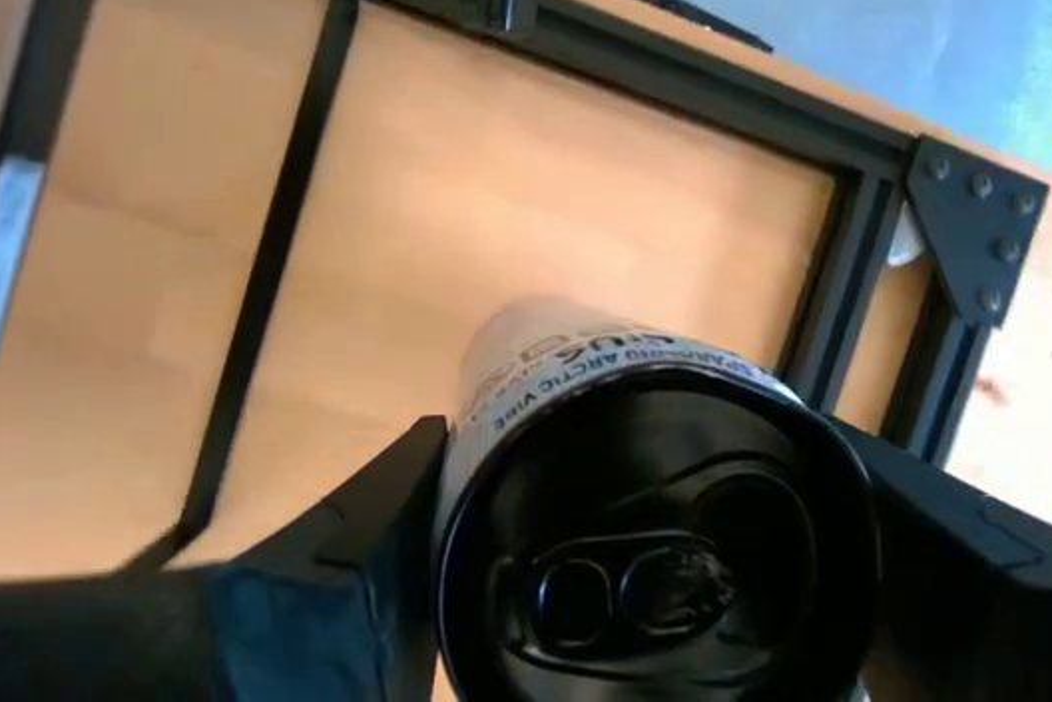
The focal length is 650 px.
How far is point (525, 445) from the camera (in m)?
0.075
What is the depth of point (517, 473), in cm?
7.5
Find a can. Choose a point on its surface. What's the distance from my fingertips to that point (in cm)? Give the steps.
Where the fingertips would meet: at (632, 454), depth ≈ 10.9 cm
Can: at (656, 535), depth ≈ 7.6 cm
Ahead = object depth - fingertip depth = 7.6 - 10.9 = -3.3 cm
Right of the fingertips ≈ 0.0 cm
Down from the fingertips ≈ 0.4 cm
Straight-line distance = sqrt(ahead^2 + right^2 + down^2) = sqrt((-3.3)^2 + 0.0^2 + 0.4^2) = 3.3 cm
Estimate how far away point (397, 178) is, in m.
0.241
